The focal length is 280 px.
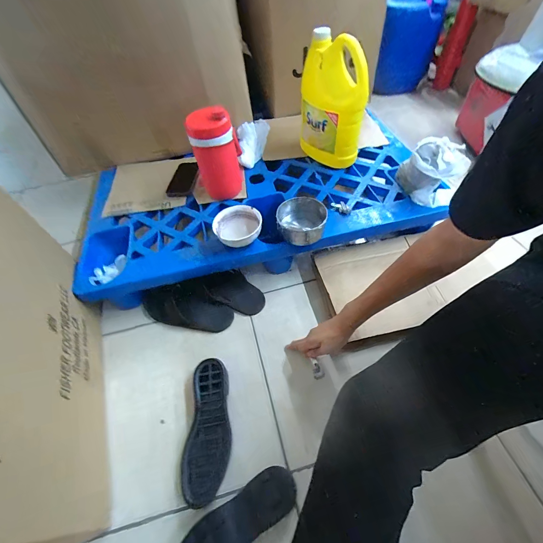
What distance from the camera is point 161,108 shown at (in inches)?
40.08

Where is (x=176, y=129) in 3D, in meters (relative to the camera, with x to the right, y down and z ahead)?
(-0.412, -0.610, 1.196)

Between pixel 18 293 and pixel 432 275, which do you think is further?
pixel 18 293

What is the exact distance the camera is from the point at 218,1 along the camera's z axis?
79.9cm

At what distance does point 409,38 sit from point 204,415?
1.71 metres

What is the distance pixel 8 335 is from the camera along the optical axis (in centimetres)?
64.2

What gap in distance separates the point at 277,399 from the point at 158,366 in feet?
0.97

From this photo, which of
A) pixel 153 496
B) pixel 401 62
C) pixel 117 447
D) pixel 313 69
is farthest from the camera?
pixel 401 62

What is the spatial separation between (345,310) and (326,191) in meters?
0.38

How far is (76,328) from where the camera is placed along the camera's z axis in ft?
1.91

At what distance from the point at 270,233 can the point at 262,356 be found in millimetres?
331

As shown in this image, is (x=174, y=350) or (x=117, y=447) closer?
(x=117, y=447)

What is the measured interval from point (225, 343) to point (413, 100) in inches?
61.65

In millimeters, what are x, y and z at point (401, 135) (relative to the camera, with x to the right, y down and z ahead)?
(712, -747, 1524)

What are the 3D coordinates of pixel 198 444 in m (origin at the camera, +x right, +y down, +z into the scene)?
(-0.143, 0.339, 0.543)

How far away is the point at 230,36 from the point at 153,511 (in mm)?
1348

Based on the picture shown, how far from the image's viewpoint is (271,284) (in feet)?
2.54

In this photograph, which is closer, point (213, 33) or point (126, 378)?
point (126, 378)

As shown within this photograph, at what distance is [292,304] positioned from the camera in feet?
2.46

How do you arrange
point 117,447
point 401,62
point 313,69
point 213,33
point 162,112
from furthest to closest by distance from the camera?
1. point 401,62
2. point 162,112
3. point 213,33
4. point 313,69
5. point 117,447

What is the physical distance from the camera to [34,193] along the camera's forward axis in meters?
1.05

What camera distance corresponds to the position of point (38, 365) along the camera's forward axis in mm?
690

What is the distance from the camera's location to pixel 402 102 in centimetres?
144.5
